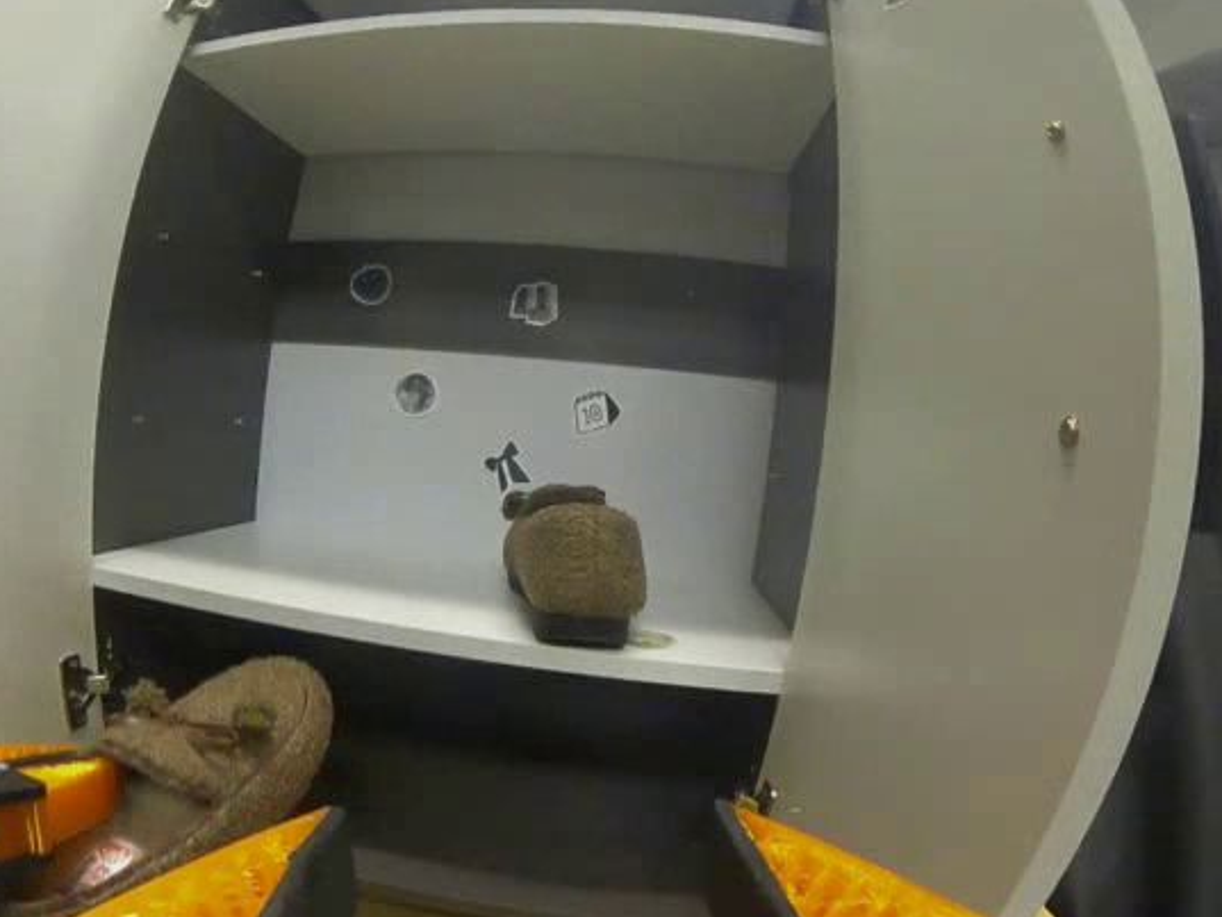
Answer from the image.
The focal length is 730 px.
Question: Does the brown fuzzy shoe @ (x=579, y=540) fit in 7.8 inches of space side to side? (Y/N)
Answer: Y

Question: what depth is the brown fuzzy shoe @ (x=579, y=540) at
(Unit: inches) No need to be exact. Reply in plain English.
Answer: The photo places the brown fuzzy shoe @ (x=579, y=540) at a depth of 16 inches.

